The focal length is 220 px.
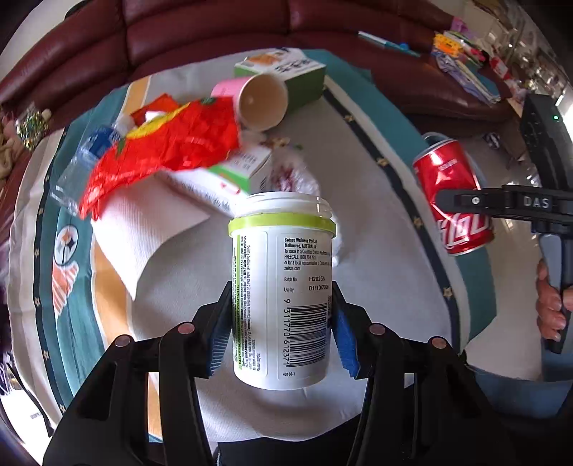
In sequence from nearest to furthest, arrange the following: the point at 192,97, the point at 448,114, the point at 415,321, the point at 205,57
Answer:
the point at 415,321 → the point at 192,97 → the point at 205,57 → the point at 448,114

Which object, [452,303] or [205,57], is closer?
[452,303]

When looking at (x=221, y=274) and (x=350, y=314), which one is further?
(x=221, y=274)

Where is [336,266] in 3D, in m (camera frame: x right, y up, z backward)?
(0.052, -0.031, -0.197)

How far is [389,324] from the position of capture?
17.5cm

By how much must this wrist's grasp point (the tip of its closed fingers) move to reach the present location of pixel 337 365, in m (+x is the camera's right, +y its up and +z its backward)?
(0.049, -0.079, -0.028)

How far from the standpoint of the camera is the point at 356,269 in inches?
7.73

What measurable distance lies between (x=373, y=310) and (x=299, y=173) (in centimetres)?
13.9

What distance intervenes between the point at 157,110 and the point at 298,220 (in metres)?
0.301

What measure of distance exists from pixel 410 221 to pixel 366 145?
0.382 feet

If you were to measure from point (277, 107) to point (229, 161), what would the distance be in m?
0.145

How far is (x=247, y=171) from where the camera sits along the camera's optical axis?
0.144m

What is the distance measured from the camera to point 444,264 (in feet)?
0.657

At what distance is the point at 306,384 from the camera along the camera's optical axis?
3.17 inches

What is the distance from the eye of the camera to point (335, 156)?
0.820 ft

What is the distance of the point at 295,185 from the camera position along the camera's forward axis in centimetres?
17.9

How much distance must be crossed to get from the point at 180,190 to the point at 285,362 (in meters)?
0.198

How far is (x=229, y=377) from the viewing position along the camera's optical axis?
0.151m

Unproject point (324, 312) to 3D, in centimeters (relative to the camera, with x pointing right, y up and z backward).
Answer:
(1.9, -3.5, -9.1)

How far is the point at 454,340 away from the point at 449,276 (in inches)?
3.00

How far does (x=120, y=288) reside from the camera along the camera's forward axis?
17.4 centimetres

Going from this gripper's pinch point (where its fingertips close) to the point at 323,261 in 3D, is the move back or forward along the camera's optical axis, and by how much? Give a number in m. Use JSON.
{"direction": "back", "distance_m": 0.038}

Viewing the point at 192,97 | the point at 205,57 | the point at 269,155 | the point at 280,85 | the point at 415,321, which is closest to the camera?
the point at 269,155

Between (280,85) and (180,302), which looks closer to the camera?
(180,302)

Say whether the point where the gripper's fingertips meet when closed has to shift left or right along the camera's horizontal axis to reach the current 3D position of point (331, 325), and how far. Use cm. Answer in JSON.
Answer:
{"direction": "right", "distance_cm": 2.5}

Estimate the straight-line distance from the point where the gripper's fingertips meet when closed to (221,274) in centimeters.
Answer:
7.8

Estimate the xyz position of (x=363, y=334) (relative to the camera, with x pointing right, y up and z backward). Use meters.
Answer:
(0.031, -0.039, -0.072)
